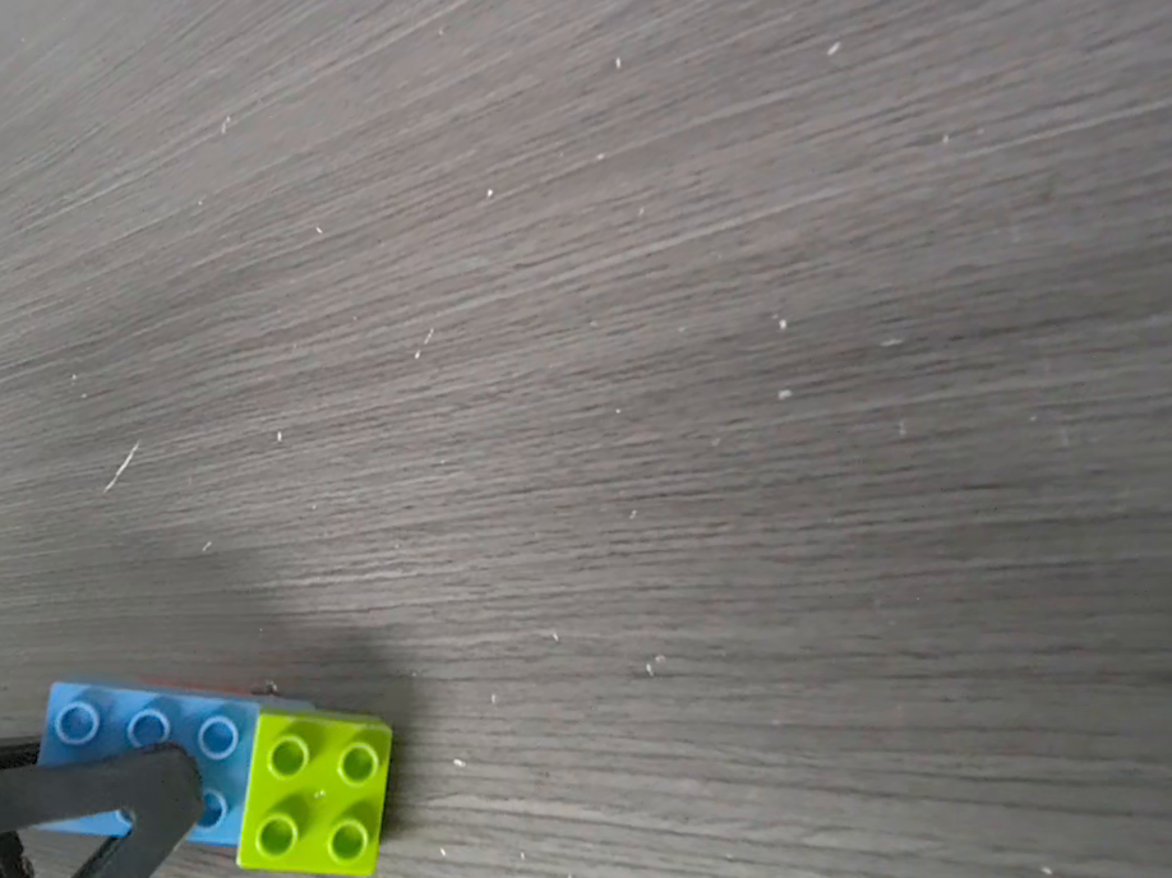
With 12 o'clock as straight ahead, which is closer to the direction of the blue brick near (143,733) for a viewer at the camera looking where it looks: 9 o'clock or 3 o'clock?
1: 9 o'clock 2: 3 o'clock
1: 9 o'clock
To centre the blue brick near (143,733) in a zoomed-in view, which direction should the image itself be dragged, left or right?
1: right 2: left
1: right
